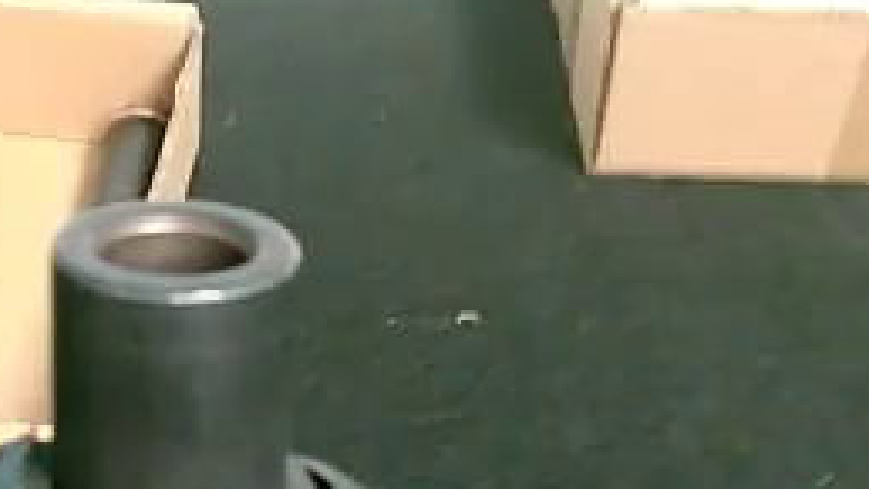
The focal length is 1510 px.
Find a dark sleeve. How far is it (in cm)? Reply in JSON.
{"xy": [176, 392], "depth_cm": 11.4}
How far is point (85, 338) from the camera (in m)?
0.11
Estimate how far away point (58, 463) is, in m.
0.12
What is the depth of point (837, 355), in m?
0.35
